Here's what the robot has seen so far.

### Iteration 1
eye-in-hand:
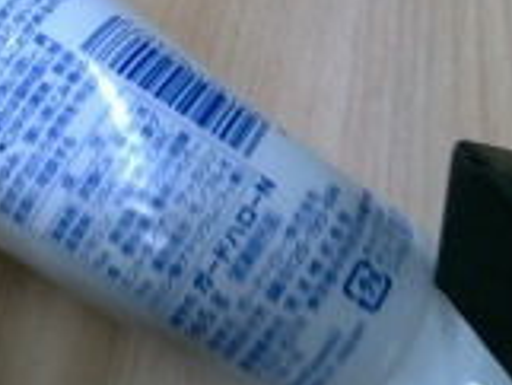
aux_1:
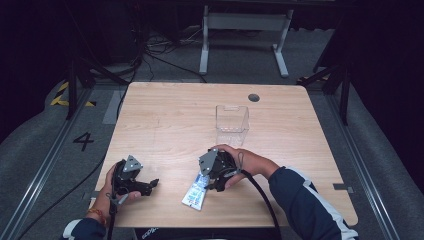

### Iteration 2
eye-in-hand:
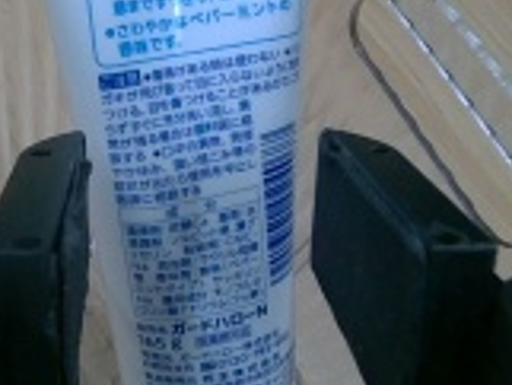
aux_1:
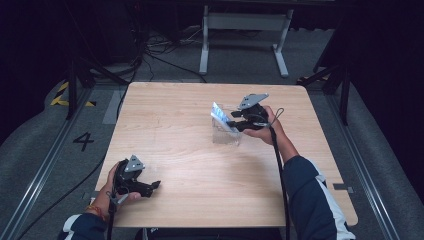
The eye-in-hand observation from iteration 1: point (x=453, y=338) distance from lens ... 10.3 cm
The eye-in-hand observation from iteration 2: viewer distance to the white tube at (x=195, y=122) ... 9.9 cm
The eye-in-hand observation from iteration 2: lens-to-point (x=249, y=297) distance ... 13.7 cm
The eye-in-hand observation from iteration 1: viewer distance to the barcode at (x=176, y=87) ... 11.1 cm
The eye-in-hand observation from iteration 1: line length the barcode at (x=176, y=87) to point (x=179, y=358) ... 5.3 cm
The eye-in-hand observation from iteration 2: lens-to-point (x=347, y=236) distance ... 9.5 cm
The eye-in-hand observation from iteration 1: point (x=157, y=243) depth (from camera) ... 10.9 cm
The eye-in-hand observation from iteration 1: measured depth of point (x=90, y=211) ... 10.7 cm
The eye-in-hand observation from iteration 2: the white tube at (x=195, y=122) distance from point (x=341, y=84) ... 17.1 cm
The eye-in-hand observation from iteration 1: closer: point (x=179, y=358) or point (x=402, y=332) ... Point (x=402, y=332)
